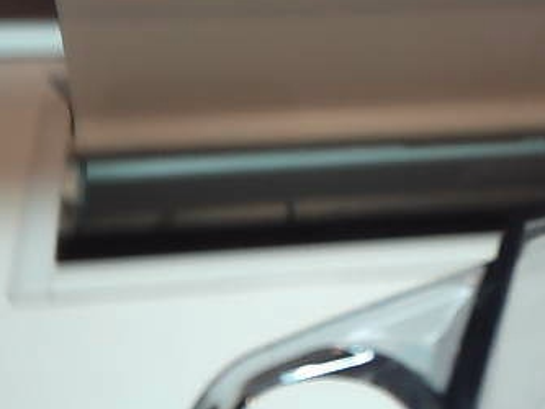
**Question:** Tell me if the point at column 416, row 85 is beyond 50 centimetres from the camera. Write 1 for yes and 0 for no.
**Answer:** 0

